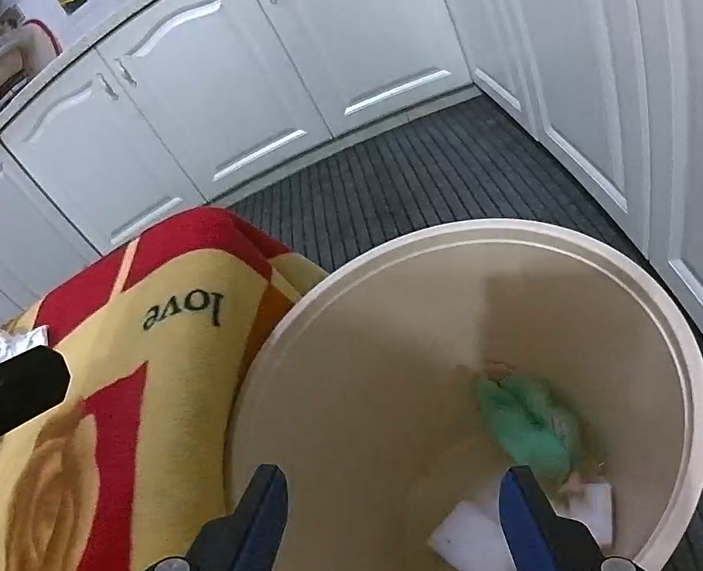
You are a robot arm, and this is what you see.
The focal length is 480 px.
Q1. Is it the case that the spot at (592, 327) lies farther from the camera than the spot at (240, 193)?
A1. No.

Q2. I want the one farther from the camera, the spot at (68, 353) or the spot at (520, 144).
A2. The spot at (520, 144).

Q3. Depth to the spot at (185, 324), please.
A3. Around 26 cm.

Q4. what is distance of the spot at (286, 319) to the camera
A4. Around 32 cm.

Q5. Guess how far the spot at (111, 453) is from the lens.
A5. Around 21 cm.

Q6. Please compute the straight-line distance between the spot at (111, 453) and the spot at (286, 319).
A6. Around 15 cm.

